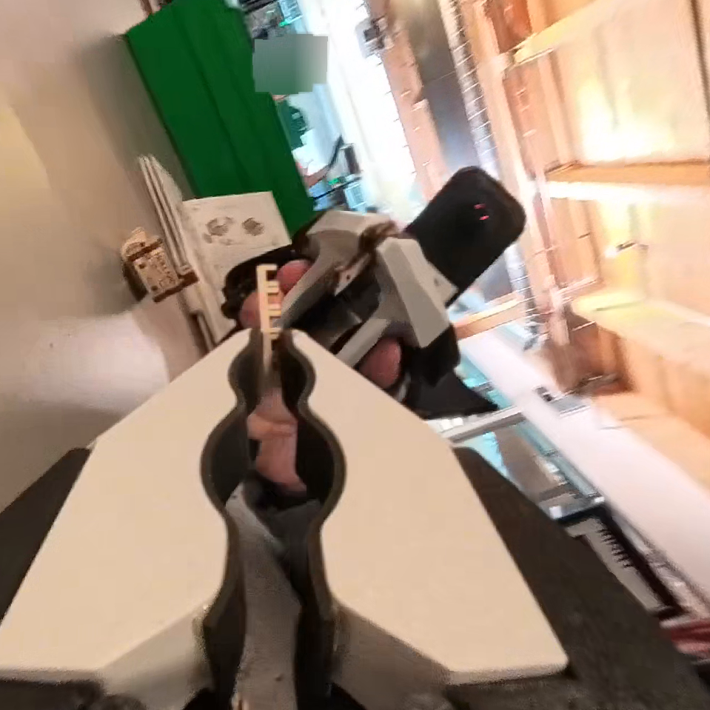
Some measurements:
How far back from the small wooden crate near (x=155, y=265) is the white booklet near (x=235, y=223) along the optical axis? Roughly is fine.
My estimate is 23 centimetres.
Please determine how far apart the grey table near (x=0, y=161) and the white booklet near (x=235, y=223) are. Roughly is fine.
Straight line: 31 centimetres.
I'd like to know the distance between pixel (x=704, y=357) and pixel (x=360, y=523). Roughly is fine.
~515 centimetres
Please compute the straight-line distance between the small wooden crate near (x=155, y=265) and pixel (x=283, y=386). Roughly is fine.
About 18 centimetres apart.
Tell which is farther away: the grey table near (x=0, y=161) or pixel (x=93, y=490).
The grey table near (x=0, y=161) is the farther one.
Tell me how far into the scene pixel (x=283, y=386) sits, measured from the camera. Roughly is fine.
Its depth is about 13 centimetres.
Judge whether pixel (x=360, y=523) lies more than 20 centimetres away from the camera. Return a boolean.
False
